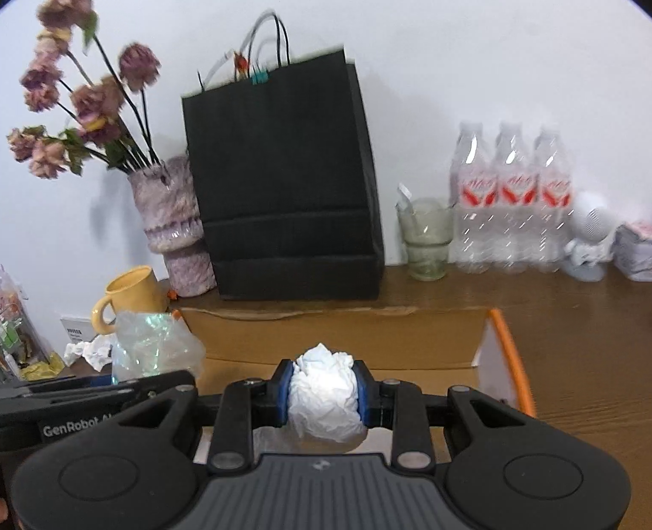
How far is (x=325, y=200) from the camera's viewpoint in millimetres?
392

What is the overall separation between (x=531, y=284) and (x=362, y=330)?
0.957ft

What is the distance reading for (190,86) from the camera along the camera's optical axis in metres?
0.470

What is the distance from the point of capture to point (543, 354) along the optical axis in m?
0.270

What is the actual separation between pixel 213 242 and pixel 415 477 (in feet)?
1.507

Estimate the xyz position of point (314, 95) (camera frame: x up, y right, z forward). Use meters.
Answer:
(0.203, -0.013, 0.340)

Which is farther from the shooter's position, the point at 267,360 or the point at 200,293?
the point at 200,293

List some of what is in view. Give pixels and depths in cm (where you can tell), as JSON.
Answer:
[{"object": "crumpled white paper ball", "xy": [324, 394], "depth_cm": 10.6}, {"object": "glass", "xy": [426, 241]}, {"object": "box", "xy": [509, 351], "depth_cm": 19.2}, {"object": "plastic wrap", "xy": [151, 347], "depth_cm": 17.1}]

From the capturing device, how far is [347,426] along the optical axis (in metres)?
0.100

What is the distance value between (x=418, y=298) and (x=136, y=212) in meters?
0.611

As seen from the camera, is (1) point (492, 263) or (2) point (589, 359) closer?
(2) point (589, 359)

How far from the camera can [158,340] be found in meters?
0.174

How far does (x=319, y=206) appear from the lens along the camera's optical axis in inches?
15.64

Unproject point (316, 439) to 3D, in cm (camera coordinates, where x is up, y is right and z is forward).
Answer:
(-6.1, -0.3, 10.0)

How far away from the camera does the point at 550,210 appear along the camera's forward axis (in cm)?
37.7

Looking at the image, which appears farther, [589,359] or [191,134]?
[191,134]

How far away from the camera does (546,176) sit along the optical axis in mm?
361

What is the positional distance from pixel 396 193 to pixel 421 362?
0.285 m
